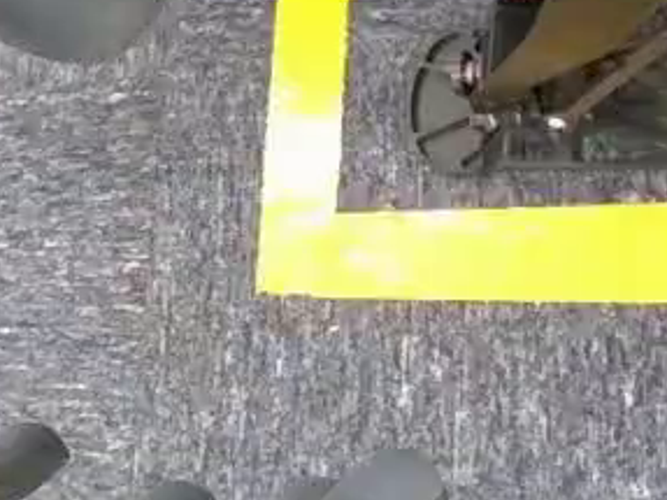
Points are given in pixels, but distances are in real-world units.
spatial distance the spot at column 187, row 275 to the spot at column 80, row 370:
12.7 centimeters
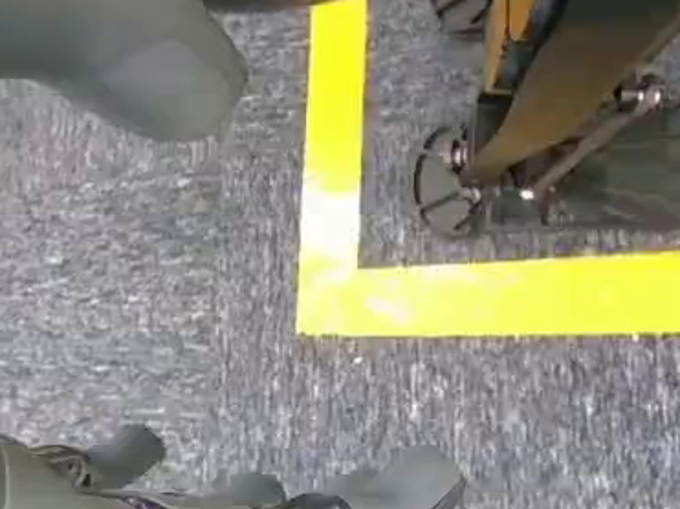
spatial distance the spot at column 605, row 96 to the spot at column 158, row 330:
54.6 centimeters
